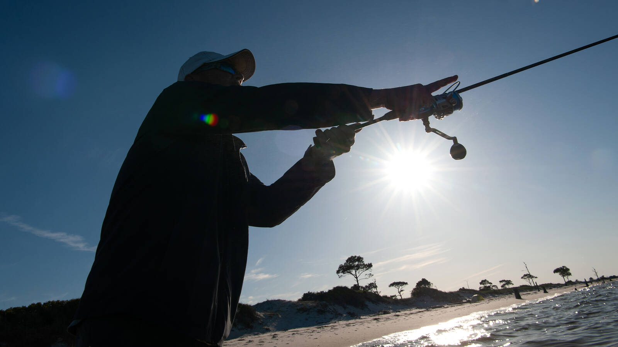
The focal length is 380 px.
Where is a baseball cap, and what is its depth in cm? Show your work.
Pixel: (232, 58)
Edge pixels: (180, 66), (255, 60)
Apparent span = sqrt((255 - 180)^2 + (66 - 60)^2) = 75 px
Actual span ≈ 22.8 cm
Depth = focal length * actual span / apparent span = 380 * 22.8 / 75 = 115.5 cm
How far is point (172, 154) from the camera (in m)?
0.878
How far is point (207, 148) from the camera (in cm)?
92.8
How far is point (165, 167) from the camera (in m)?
0.860
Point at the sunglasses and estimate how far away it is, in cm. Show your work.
Pixel: (219, 67)
Edge pixels: (196, 69), (235, 69)
Apparent span = 235 - 196 = 39 px
Actual span ≈ 12.0 cm
Depth = focal length * actual span / apparent span = 380 * 12.0 / 39 = 116.9 cm
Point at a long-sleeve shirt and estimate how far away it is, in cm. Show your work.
Pixel: (202, 200)
Edge pixels: (72, 328), (294, 84)
Apparent span = sqrt((294 - 72)^2 + (328 - 84)^2) = 330 px
Actual span ≈ 74.2 cm
Depth = focal length * actual span / apparent span = 380 * 74.2 / 330 = 85.4 cm
